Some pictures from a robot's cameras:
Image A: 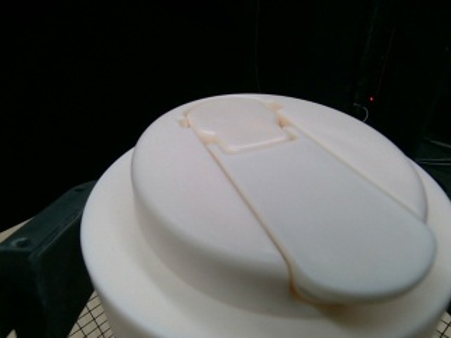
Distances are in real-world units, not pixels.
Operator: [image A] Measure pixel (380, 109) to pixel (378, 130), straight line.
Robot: approximately 4.8in
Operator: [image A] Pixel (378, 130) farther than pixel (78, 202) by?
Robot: approximately 67.7in
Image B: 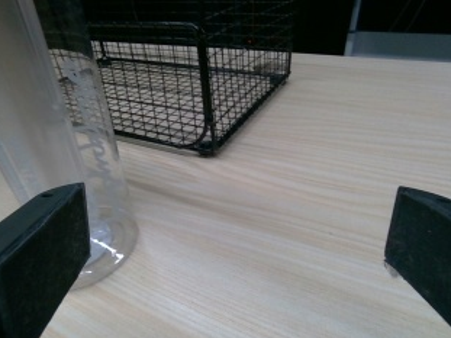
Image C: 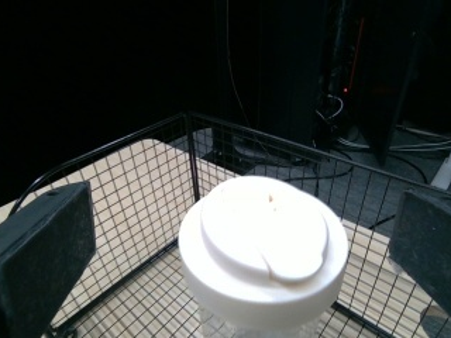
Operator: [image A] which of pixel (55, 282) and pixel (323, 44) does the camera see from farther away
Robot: pixel (323, 44)
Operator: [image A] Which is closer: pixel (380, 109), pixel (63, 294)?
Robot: pixel (63, 294)
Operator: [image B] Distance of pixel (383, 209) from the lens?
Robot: approximately 8.5in
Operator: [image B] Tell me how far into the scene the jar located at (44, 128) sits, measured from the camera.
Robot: approximately 4.7in
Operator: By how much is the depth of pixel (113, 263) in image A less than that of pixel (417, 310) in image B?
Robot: 3.7in
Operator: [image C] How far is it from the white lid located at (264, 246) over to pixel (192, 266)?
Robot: approximately 1.4in
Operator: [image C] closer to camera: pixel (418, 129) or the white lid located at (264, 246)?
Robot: the white lid located at (264, 246)
